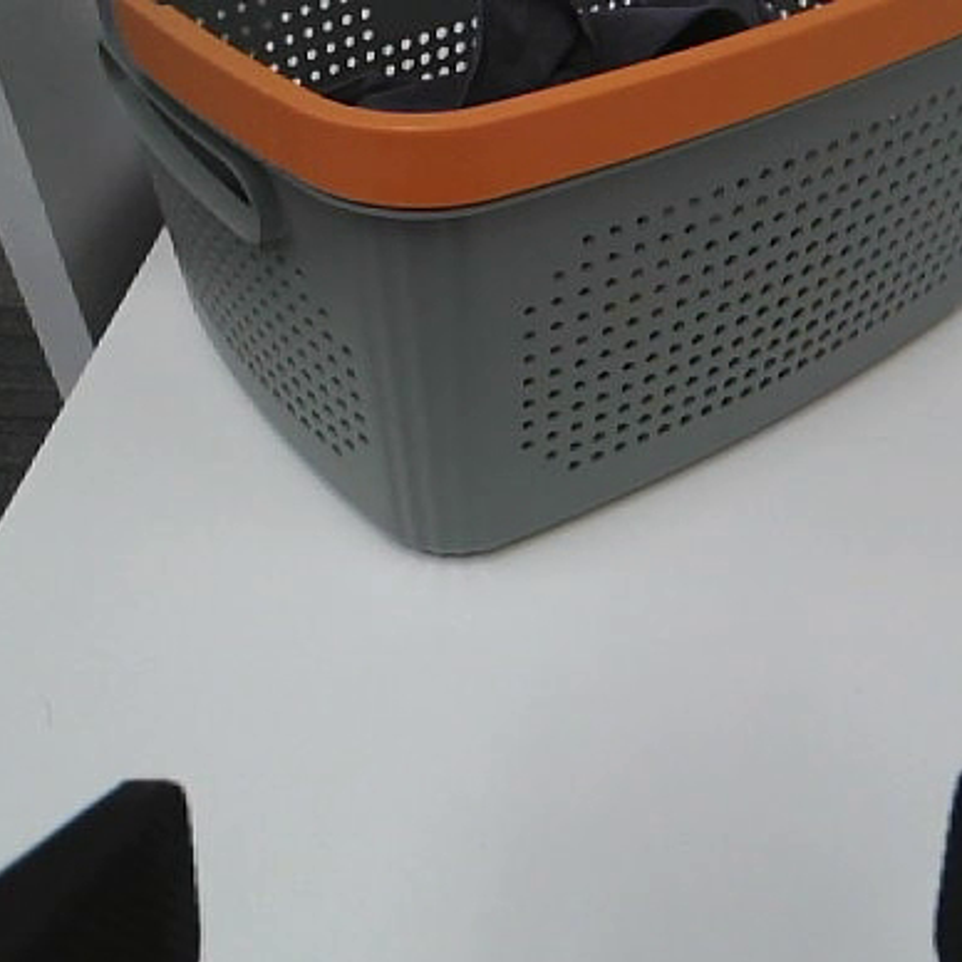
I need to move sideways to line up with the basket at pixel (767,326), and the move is 8.3 centimetres to the right.
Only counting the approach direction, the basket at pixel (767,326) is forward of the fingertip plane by 36.5 centimetres.
